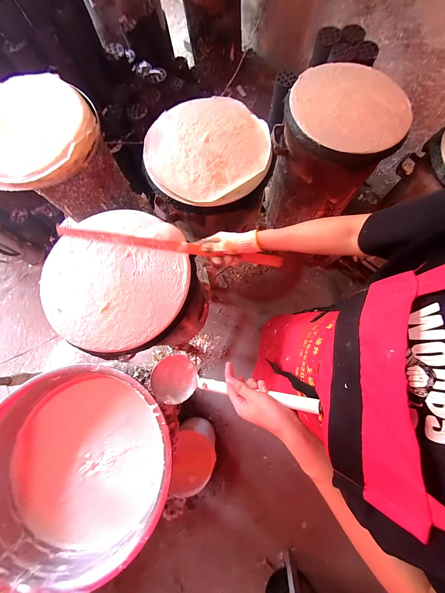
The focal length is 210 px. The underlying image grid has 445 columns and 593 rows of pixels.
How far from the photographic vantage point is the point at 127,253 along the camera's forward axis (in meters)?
0.554

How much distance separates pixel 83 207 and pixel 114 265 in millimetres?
423

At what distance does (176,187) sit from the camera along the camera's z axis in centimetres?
60.5

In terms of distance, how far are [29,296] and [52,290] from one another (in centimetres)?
125.1

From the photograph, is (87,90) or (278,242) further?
(87,90)

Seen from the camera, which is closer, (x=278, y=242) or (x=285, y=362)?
(x=278, y=242)

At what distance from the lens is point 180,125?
66.0 centimetres

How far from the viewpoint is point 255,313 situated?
4.621ft

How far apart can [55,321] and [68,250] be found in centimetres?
19.2

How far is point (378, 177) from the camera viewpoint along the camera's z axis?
1.457 metres

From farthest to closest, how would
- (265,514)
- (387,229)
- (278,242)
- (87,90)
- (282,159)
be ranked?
1. (265,514)
2. (87,90)
3. (282,159)
4. (278,242)
5. (387,229)

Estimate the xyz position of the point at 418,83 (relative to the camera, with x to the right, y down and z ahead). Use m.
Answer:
(1.050, -1.138, 1.079)

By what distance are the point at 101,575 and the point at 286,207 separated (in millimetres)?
1322

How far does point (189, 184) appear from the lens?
1.987 feet

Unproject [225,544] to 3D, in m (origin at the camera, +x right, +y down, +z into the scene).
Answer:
(0.018, 1.354, 1.130)

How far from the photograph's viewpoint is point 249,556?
1071 millimetres

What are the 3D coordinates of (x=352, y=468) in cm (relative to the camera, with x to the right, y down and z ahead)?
(13.8, 18.1, 21.2)

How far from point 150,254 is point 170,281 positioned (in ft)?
0.303

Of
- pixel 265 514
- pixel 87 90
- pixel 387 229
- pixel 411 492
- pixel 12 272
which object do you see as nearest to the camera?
pixel 411 492

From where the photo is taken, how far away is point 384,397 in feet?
0.650

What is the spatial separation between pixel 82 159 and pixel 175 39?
222.5cm

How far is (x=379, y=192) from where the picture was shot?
59.18 inches

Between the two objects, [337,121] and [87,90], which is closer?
[337,121]
